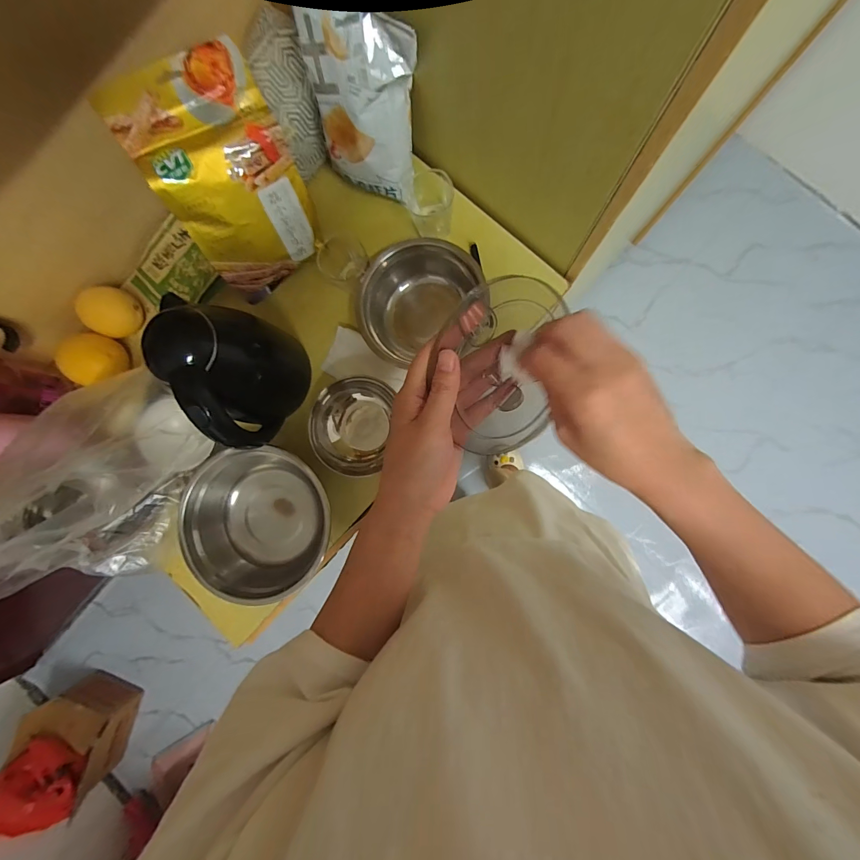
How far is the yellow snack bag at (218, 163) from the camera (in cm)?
51.2
